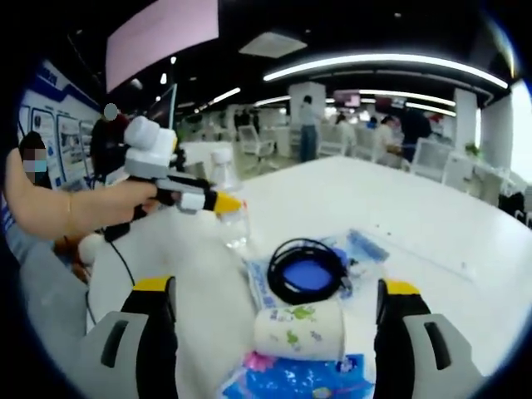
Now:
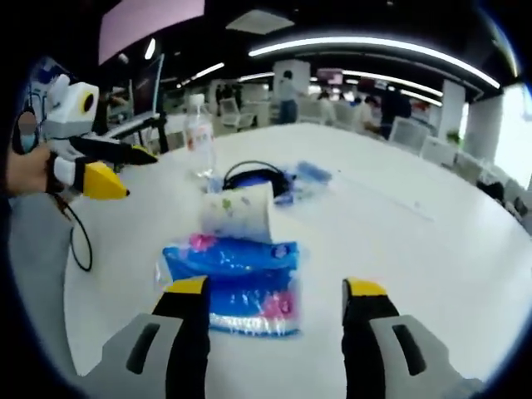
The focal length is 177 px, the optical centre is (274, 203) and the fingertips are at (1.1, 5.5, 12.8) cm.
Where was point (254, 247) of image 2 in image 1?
[319, 364]
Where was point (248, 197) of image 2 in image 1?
[320, 331]
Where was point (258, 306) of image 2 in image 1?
out of view
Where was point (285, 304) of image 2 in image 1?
out of view
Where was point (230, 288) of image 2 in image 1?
out of view
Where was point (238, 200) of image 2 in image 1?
[307, 335]
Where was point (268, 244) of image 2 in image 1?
[333, 360]
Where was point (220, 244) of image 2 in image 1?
[281, 365]
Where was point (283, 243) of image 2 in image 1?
[349, 355]
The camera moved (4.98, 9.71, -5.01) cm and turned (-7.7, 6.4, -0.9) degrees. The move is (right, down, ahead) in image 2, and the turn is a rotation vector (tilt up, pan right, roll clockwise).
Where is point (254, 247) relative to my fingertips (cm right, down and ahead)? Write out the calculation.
Match in image 1: (319, 364)
Lens distortion: too large to triangulate
Estimated depth ≈ 19.2 cm
Right of the camera = (x - centre x) · depth / focal length = (254 - 274) · 19.2 / 177 = -2.2 cm
Down from the camera = (y - centre y) · depth / focal length = (247 - 203) · 19.2 / 177 = 4.8 cm
From the fingertips = (right, down, depth) - fingertips = (-2.2, 4.8, 19.2) - (1.1, 5.5, 12.8) = (-3.3, -0.7, 6.4) cm
Between the fingers? no
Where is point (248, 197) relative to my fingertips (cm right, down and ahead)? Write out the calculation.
Match in image 1: (320, 331)
Lens distortion: too large to triangulate
Estimated depth ≈ 18.3 cm
Right of the camera = (x - centre x) · depth / focal length = (248 - 274) · 18.3 / 177 = -2.7 cm
Down from the camera = (y - centre y) · depth / focal length = (197 - 203) · 18.3 / 177 = -0.6 cm
From the fingertips = (right, down, depth) - fingertips = (-2.7, -0.6, 18.3) - (1.1, 5.5, 12.8) = (-3.8, -6.1, 5.5) cm
Between the fingers? no
